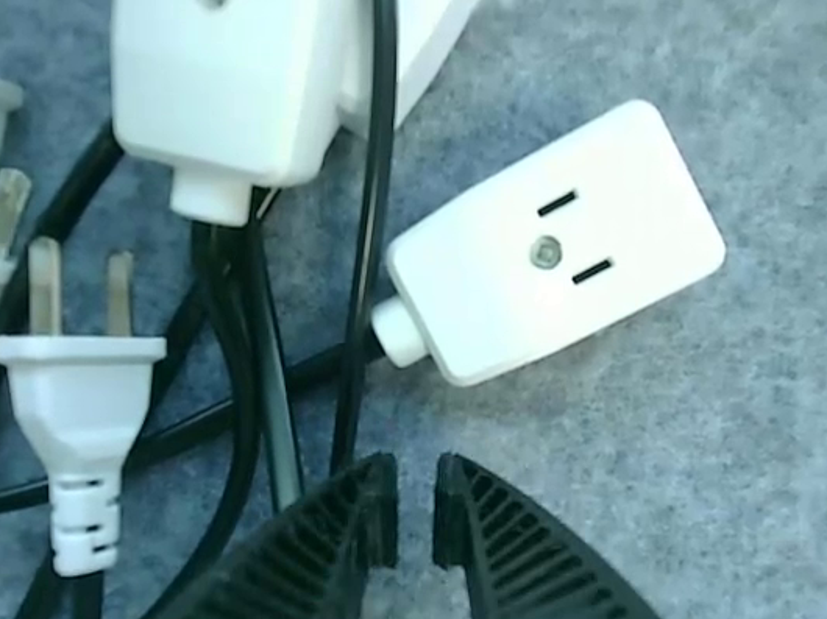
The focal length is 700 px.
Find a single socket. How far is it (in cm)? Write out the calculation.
Position in the image: (562, 259)
Edge pixels: (378, 337), (691, 176)
Span in the image = sqrt((691 - 378)^2 + (337 - 176)^2) = 352 px
Real span: about 5.7 cm
Depth = focal length * real span / span in the image = 700 * 5.7 / 352 = 11.3 cm
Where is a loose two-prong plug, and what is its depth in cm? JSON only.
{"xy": [75, 384], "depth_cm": 10.6}
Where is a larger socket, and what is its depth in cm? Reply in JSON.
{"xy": [227, 72], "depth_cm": 9.9}
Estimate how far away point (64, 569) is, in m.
0.109
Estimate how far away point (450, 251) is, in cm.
11.5
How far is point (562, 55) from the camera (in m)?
0.133
